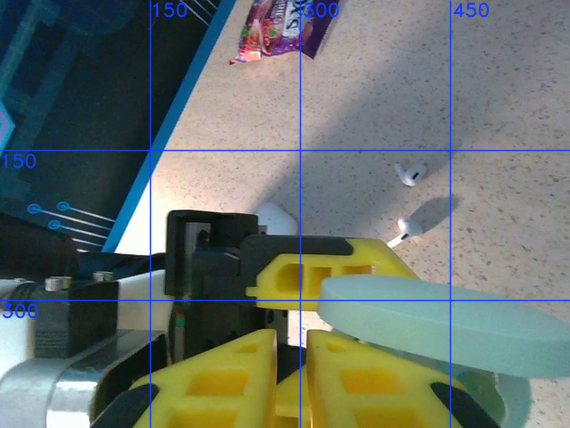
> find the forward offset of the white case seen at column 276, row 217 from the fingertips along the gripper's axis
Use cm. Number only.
27.8
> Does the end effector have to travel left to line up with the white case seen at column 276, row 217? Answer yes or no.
yes
